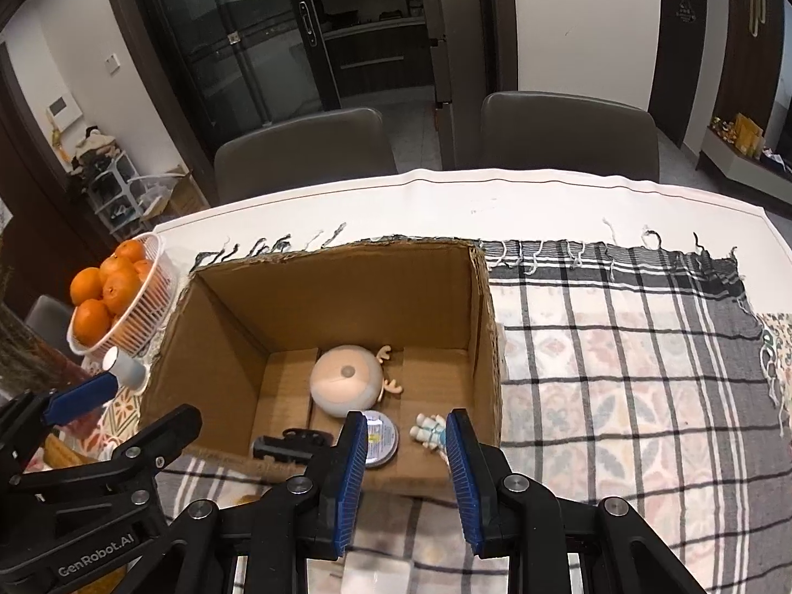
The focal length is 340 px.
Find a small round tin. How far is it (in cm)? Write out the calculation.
Pixel: (383, 432)
Endpoints: (379, 411), (382, 464)
Apparent span = sqrt((382 - 379)**2 + (464 - 411)**2) = 53 px
True span ~ 4.6 cm
Distance from the camera = focal length * true span / apparent span = 340 * 4.6 / 53 = 29.5 cm
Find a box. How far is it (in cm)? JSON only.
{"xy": [249, 328], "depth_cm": 31.8}
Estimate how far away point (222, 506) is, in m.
0.28
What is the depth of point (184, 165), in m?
1.27
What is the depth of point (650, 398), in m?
0.27
